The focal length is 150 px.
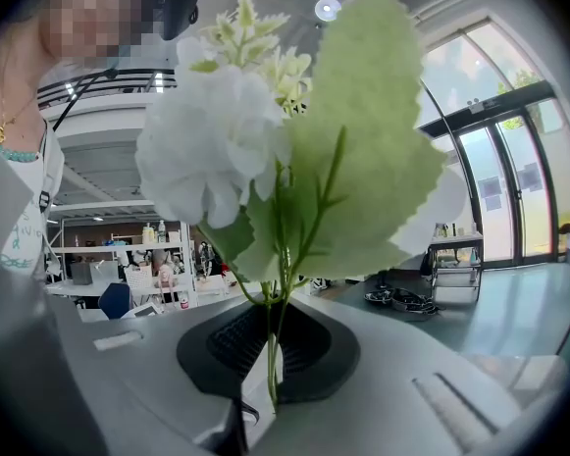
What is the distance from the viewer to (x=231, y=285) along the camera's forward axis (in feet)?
13.33

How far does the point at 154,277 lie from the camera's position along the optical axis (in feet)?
3.77

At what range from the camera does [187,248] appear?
4.094 ft

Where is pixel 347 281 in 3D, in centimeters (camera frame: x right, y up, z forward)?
(136.6, -117.8, 304.7)

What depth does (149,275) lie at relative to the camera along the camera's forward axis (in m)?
1.07

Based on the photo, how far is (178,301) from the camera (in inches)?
51.67

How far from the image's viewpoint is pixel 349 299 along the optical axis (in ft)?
6.86

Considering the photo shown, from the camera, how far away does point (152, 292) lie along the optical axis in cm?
100.7

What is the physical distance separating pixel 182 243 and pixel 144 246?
0.39 m

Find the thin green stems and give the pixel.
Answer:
(281,297)

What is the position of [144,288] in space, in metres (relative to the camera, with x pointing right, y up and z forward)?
(-1.239, -0.569, 0.967)

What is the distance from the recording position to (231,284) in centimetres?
409.4
